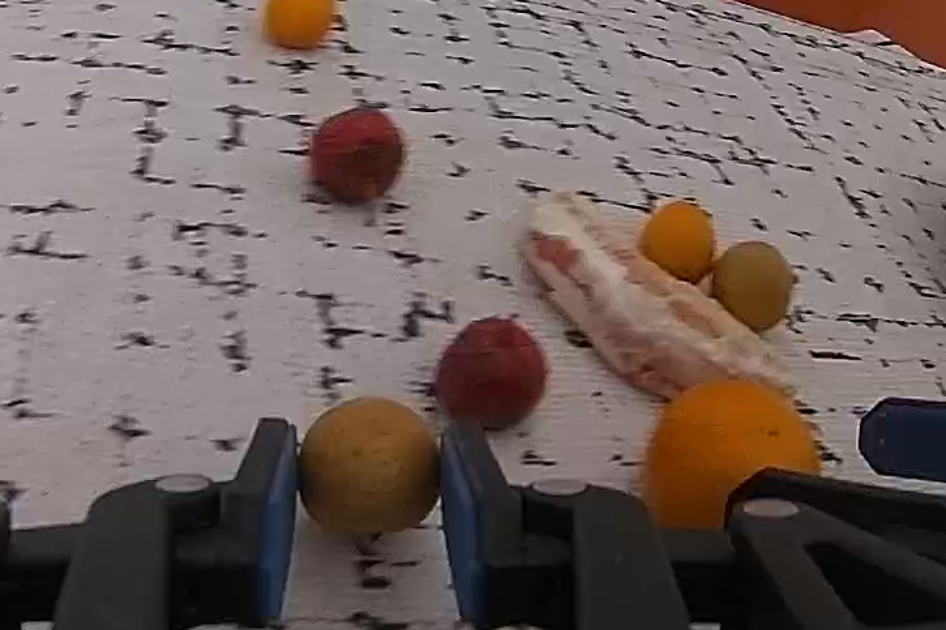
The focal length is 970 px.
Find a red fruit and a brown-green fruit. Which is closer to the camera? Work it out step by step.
Red fruit: at (496, 369), depth: about 20.4 cm
Brown-green fruit: at (366, 463), depth: about 14.0 cm
Compare the depths: 14.0 < 20.4
Answer: brown-green fruit
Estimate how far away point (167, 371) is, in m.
0.197
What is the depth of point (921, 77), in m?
0.535
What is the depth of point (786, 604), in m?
0.075
